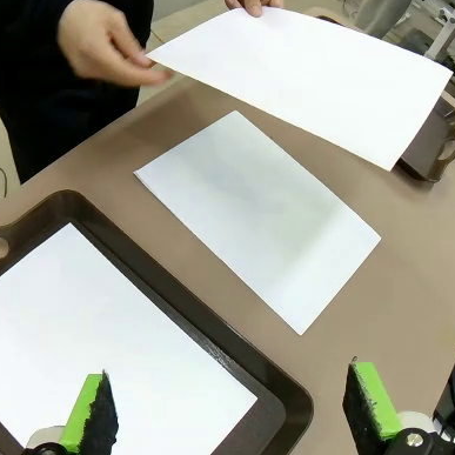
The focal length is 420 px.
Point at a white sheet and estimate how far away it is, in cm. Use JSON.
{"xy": [253, 205], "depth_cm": 56.6}
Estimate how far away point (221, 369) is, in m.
0.452
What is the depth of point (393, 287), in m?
0.561
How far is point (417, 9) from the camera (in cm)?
310.4
